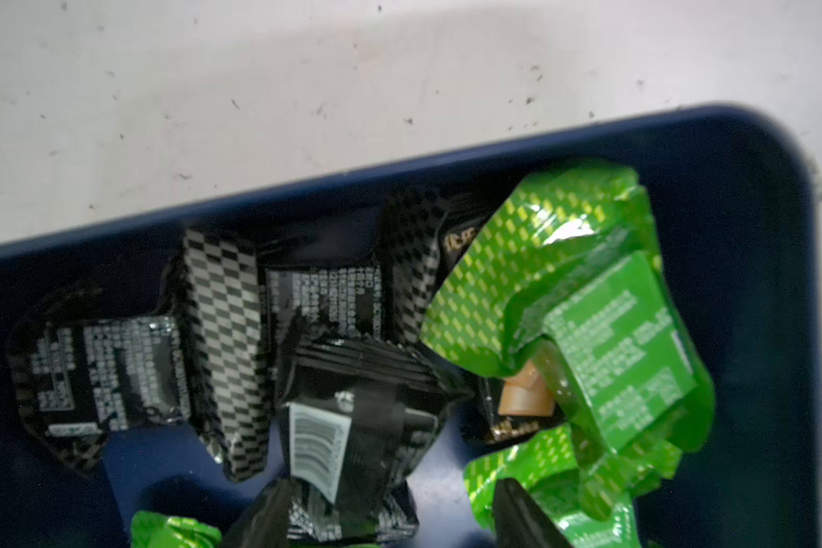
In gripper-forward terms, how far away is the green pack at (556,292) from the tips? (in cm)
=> 2.0 cm
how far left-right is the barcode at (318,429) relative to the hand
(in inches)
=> 0.7 in left
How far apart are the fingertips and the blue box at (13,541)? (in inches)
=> 3.7 in
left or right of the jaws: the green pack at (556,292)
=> Right
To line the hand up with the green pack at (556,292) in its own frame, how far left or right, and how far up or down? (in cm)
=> 4.3 cm right / 4.9 cm up
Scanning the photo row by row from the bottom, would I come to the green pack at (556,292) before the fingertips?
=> No
